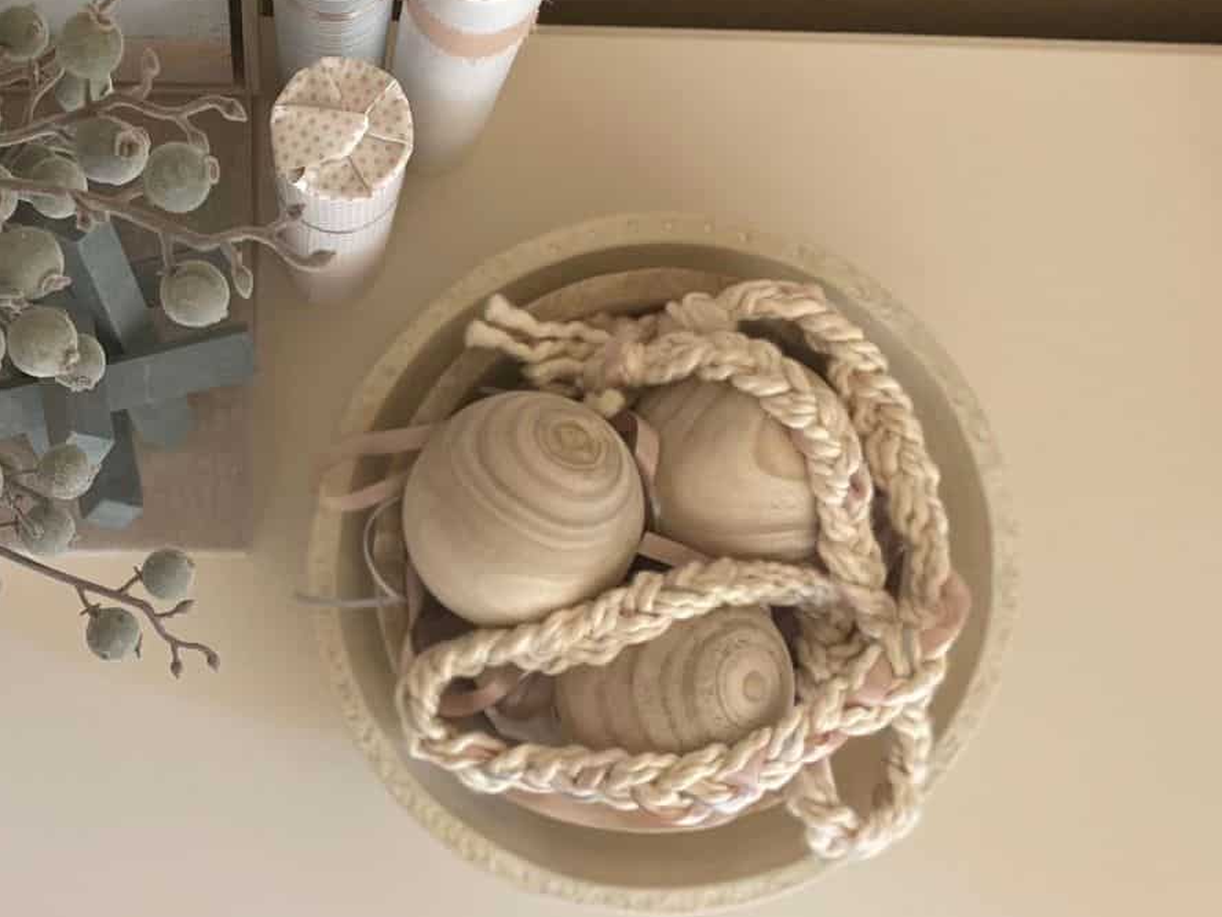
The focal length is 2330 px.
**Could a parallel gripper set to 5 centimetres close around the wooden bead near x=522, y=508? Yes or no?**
No.

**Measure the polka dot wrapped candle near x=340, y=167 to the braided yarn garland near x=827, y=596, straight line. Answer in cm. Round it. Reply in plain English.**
Approximately 21 centimetres.

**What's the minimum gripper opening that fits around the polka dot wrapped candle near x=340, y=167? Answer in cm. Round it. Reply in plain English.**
About 4 centimetres.

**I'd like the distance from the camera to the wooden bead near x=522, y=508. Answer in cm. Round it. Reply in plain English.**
I'd say 71 centimetres.

